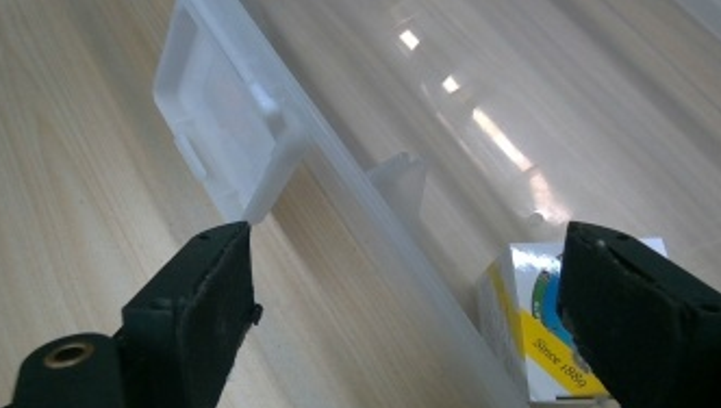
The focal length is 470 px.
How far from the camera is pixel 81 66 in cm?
25.2

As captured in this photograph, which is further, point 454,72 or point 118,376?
point 454,72

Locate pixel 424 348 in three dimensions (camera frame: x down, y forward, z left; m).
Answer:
(0.060, 0.192, -0.026)

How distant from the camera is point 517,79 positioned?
0.771 ft

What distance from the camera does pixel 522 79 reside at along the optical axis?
0.771 feet

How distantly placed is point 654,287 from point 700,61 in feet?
0.717

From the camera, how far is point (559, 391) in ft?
0.405

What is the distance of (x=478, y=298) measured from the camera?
0.187m

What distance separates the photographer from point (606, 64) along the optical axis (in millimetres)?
235

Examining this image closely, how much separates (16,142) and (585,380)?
27.1 cm

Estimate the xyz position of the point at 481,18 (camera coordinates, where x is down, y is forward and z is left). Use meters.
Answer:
(-0.097, 0.249, -0.063)

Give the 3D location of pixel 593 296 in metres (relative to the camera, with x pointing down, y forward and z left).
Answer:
(0.017, 0.088, -0.044)

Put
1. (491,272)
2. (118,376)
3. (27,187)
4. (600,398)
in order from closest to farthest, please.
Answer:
(118,376) → (600,398) → (491,272) → (27,187)

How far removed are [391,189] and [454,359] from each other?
0.079 m

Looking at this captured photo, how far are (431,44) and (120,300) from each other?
19.2 cm

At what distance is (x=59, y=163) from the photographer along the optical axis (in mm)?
232

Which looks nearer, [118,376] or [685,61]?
[118,376]

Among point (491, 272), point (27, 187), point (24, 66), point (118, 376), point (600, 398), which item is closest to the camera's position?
point (118, 376)

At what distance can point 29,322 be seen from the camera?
20.5 cm

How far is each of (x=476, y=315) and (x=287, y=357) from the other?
0.080 metres

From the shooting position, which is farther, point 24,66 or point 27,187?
point 24,66

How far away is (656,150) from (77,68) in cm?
29.3

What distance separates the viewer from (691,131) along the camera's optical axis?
220 millimetres
